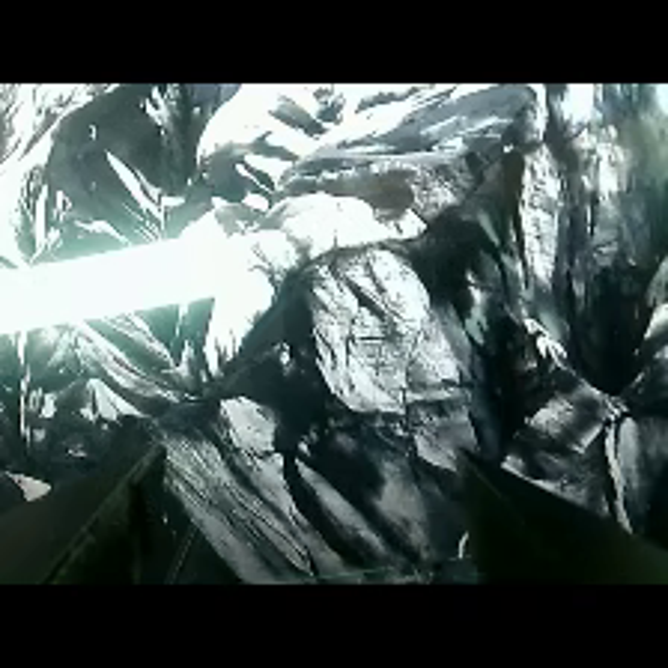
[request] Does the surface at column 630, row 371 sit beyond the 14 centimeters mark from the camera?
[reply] yes
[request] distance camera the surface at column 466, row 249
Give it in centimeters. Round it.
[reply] It's about 30 centimeters away.
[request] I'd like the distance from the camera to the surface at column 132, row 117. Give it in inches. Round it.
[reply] I'd say 11 inches.
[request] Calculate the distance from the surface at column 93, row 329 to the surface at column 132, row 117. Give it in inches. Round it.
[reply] The distance is about 4 inches.
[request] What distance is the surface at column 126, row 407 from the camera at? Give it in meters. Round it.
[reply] Around 0.34 meters.
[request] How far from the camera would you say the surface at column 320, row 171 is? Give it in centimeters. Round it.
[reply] That's 29 centimeters.
